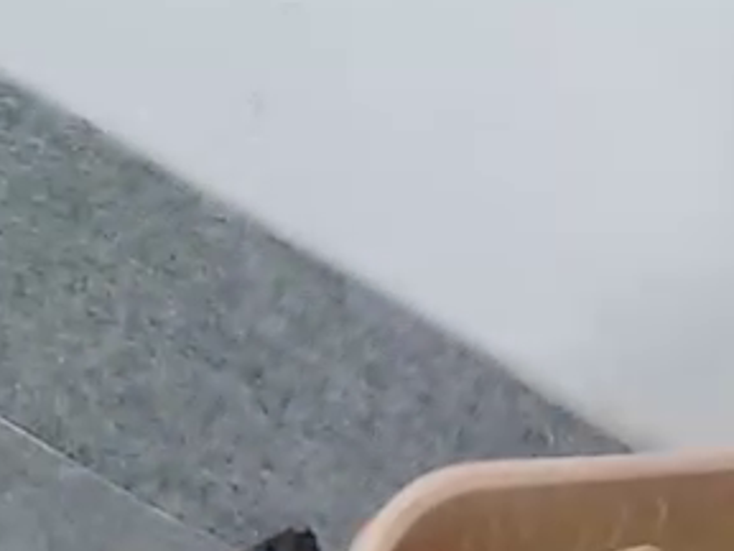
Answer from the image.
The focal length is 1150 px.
Operator: How much distance separates the camera from the spot at (36, 452), in centimetres? Digits only.
Robot: 29
Operator: From the viewpoint of this shot, is the spot at (559, 452) under 20 centimeters away? Write 1 for yes and 0 for no.
Robot: 0
Operator: I need to know: is the spot at (268, 503) over 50 centimeters from the camera? Write 1 for yes and 0 for no.
Robot: 0
Operator: i need the depth for the spot at (52, 215)
Measure in centimetres. Digits only.
Robot: 34
Operator: how far away is the spot at (212, 366) from the camera in this shot
Measure in centimetres. Digits only.
Robot: 32
